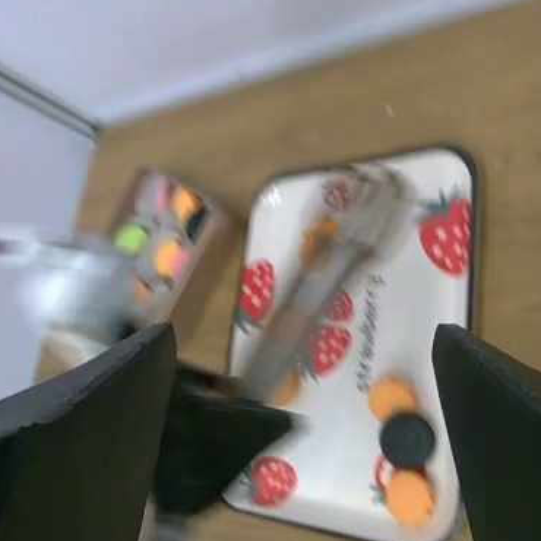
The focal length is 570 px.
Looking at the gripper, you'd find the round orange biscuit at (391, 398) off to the right in this shot.
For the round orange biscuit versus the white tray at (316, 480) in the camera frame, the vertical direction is up.
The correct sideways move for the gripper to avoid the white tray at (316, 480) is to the left.
